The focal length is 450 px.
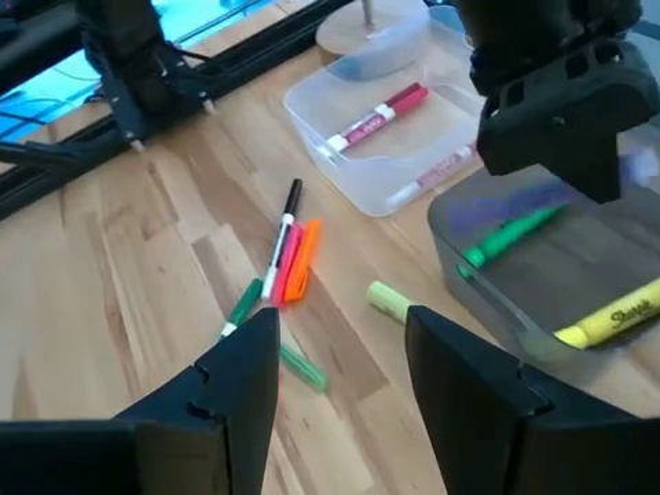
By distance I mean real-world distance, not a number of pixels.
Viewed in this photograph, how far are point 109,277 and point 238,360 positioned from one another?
432 millimetres

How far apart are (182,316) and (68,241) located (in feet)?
0.69

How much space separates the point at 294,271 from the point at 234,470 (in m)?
0.33

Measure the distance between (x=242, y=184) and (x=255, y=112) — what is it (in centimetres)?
13.0

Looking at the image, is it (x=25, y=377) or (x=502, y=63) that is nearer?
(x=502, y=63)

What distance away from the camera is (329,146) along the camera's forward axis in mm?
482

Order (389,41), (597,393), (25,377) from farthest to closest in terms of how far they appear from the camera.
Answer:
(389,41) > (25,377) > (597,393)

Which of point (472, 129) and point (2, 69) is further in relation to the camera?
point (2, 69)

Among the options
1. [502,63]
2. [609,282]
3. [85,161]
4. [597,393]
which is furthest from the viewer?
[85,161]

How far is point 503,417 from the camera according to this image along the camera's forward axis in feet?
0.21

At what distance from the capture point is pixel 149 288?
0.43 m

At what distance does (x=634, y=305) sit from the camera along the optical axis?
29.6 centimetres

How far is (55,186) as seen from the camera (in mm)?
564

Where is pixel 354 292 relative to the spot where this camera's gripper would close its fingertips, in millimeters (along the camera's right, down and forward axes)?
(15, 18, 263)

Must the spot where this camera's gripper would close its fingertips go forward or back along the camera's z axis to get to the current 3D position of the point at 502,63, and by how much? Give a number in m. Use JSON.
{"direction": "forward", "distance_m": 0.098}

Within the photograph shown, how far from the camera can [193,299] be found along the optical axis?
407 millimetres

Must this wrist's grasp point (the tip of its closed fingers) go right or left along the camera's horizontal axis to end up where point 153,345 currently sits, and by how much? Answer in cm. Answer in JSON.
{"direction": "left", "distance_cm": 16.2}

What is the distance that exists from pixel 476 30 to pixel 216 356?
0.20 m

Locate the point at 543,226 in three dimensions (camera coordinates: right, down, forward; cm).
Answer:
(17.1, -1.7, 36.6)

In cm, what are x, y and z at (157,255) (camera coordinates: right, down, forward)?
(-17.9, 0.8, 45.2)

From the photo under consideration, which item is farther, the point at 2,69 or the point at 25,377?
the point at 2,69

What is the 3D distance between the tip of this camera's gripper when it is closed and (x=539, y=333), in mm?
187

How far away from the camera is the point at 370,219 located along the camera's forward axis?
1.361 feet

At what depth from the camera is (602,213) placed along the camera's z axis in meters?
0.36

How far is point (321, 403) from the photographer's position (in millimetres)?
324

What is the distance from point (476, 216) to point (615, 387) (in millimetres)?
141

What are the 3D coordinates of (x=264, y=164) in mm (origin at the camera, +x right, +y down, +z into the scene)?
(-74, -93, 495)
